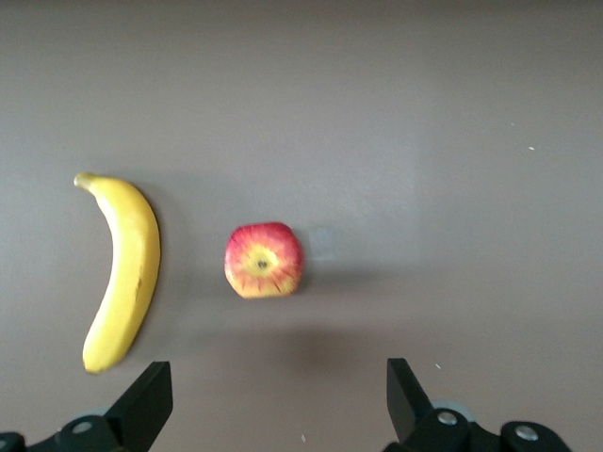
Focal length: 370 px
Cropping away the half of the image without the long yellow banana, which half would be kept, left or right?
=> left
If the wrist rolled 180 degrees so the camera is upside down, would the apple show up to the right or left of the long yellow banana?
=> left
